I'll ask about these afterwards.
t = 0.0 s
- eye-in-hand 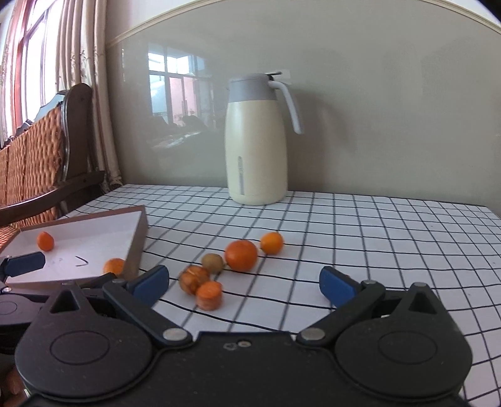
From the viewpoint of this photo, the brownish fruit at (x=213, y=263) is 283 millimetres away.
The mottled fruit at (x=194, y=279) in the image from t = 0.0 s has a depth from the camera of 243 millimetres.
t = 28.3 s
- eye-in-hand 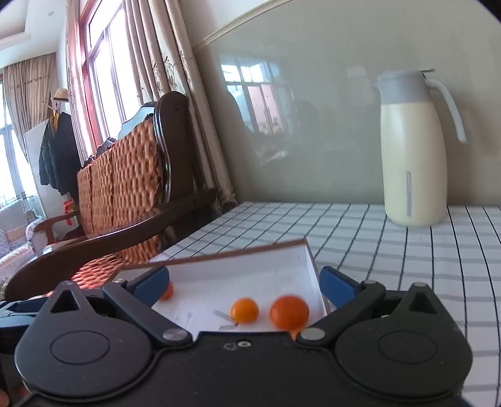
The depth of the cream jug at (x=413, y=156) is 297 millimetres.
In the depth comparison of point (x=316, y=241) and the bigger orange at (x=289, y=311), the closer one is the bigger orange at (x=289, y=311).
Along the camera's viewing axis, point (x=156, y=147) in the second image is 659 millimetres out.
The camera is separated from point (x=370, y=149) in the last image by 461 millimetres.
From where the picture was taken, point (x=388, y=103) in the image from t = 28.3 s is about 308 millimetres away.
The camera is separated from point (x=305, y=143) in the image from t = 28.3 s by 565 millimetres.
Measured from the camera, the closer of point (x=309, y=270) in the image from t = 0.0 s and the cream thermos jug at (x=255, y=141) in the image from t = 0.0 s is point (x=309, y=270) in the image from t = 0.0 s.
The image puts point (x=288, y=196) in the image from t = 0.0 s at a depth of 527 millimetres.
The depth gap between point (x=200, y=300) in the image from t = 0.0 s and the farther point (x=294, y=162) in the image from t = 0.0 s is 335 millimetres.
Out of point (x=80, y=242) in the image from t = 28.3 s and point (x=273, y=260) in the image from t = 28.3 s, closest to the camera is point (x=273, y=260) in the image from t = 28.3 s.
